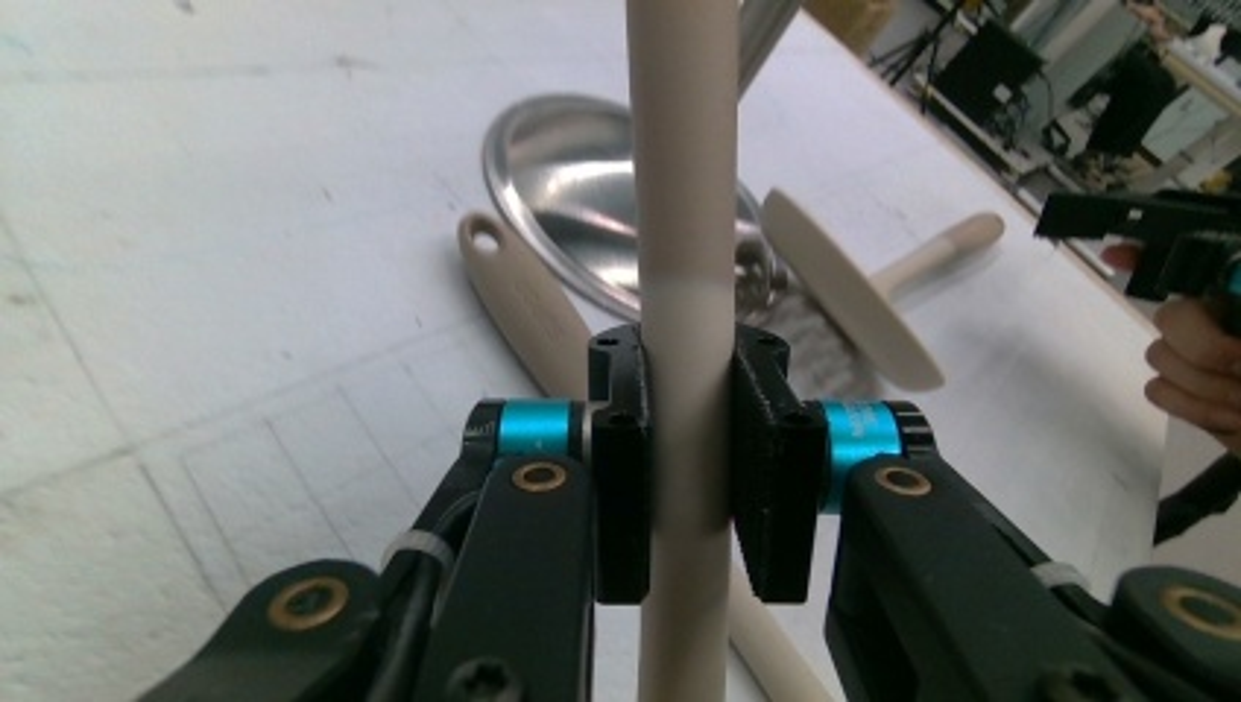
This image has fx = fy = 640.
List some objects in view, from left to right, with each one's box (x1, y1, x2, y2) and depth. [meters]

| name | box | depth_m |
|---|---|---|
| beige utensil handle | [460, 214, 591, 401] | 0.199 |
| beige spatula | [460, 214, 831, 702] | 0.200 |
| metal ladle | [483, 0, 799, 319] | 0.260 |
| beige utensil handle | [729, 567, 831, 702] | 0.171 |
| beige spatula | [764, 190, 1004, 389] | 0.215 |
| beige utensil handle | [869, 211, 1004, 301] | 0.407 |
| black monitor | [934, 23, 1042, 126] | 2.753 |

